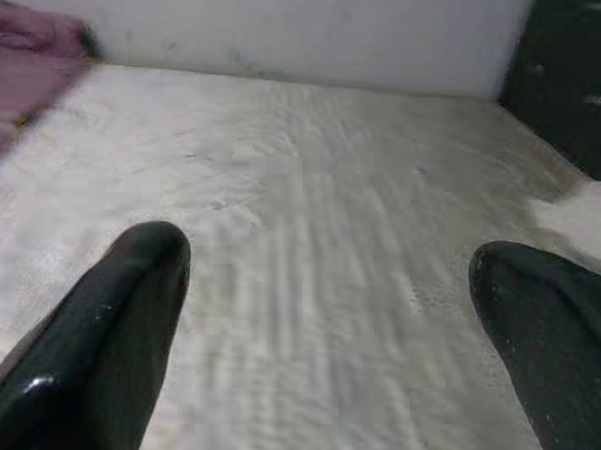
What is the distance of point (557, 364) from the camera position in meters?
0.074

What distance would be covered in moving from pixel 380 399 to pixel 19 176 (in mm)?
692

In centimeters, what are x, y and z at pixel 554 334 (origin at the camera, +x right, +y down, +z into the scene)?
(4.3, 1.8, 7.5)

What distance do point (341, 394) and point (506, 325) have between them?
0.442 m

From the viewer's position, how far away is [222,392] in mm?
483

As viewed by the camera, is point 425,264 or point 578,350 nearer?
point 578,350

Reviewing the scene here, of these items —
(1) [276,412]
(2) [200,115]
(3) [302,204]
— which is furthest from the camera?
(2) [200,115]

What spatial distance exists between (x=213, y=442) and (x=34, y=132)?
0.763 metres

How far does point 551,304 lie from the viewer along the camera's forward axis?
0.248ft

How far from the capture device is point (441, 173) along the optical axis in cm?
98.8

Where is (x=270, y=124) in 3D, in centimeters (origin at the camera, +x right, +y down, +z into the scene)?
(-7.2, -24.2, 108.7)

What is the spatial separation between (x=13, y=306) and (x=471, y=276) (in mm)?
594

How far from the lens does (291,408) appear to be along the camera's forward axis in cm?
47.8

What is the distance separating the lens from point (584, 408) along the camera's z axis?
0.223ft

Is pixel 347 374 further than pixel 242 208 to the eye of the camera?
No

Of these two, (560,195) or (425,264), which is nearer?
(425,264)

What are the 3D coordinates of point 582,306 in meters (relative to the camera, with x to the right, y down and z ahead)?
(0.044, 0.013, 0.070)

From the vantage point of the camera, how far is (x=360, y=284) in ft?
2.145

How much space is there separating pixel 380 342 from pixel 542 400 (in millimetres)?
507

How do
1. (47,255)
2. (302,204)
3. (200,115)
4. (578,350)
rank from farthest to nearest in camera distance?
1. (200,115)
2. (302,204)
3. (47,255)
4. (578,350)

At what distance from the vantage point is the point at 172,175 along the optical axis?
2.743 feet

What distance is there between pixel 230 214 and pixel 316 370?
12.95 inches

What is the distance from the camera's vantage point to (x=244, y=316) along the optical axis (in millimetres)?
576
